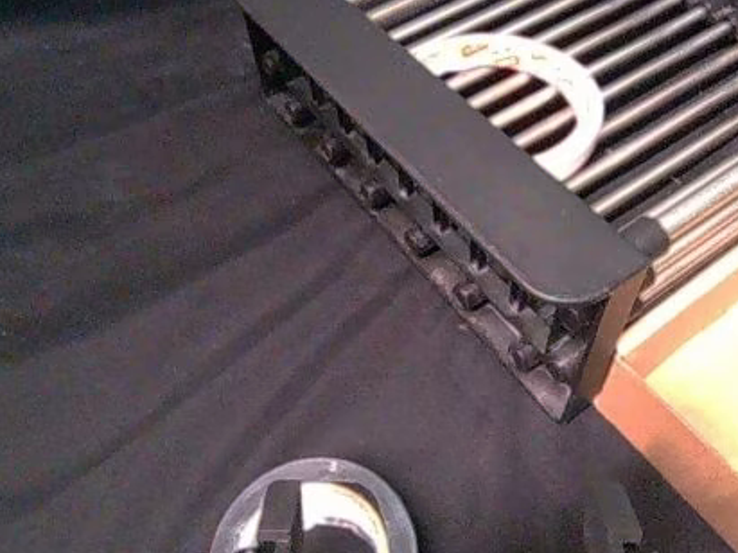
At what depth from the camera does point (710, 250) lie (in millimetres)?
214

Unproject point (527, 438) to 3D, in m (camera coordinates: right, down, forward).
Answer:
(0.054, 0.055, 0.237)

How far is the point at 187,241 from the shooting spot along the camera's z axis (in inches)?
12.03

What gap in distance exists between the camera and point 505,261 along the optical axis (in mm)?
174

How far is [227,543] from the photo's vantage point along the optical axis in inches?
8.10

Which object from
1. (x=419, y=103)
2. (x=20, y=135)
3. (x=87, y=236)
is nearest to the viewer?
(x=419, y=103)

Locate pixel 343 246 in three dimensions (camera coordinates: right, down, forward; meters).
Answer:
(-0.010, -0.012, 0.294)

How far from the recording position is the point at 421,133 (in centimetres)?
20.3

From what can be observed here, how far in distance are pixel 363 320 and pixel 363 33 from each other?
0.341 feet

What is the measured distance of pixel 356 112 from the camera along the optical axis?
212mm

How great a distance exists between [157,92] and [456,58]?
15.3cm

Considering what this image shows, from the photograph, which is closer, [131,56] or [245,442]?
[245,442]

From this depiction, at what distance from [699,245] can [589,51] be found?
6.46 inches

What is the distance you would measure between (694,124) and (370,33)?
0.16 metres

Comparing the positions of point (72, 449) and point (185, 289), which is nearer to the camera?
point (72, 449)

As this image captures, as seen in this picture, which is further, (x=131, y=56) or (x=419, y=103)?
(x=131, y=56)

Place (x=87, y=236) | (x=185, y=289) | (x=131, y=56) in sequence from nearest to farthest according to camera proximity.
(x=185, y=289)
(x=87, y=236)
(x=131, y=56)

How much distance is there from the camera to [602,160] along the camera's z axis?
0.943 feet

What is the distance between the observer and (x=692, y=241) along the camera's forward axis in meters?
0.20

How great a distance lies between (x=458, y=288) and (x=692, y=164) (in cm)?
12.3

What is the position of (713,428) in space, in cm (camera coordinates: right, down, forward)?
(11.6, 5.1, 22.9)

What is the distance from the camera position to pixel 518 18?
1.186ft

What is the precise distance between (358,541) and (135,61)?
0.28 m
